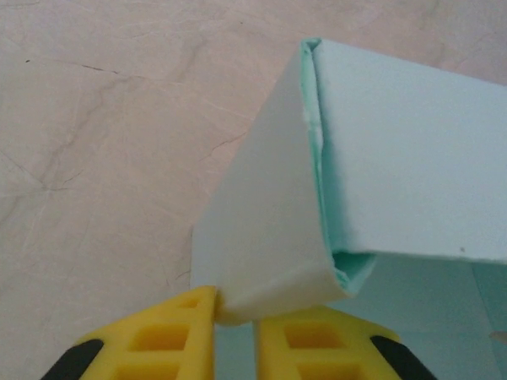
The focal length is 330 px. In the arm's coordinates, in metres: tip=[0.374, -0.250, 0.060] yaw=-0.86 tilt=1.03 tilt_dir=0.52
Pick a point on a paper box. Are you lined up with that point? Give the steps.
Paper box: pixel (406, 160)
Where the gripper would land if it went straight down: (235, 303)
Error right in the picture ≈ 0.013 m
Error up in the picture ≈ 0.014 m
Picture right, in the arm's axes = (cos(yaw), sin(yaw)) = (cos(-0.86), sin(-0.86)) = (0.652, -0.758)
Picture up, in the arm's axes = (-sin(yaw), cos(yaw)) = (0.758, 0.652)
Move = error right × picture right + error up × picture up = 0.013 × (0.652, -0.758) + 0.014 × (0.758, 0.652) = (0.019, -0.001) m
Goal = tip + move = (0.374, -0.250) + (0.019, -0.001) = (0.393, -0.251) m
Length of the move = √(0.019² + (-0.001)²) = 0.019 m
Lined up (within 0.02 m)? 0.019 < 0.02, so yes
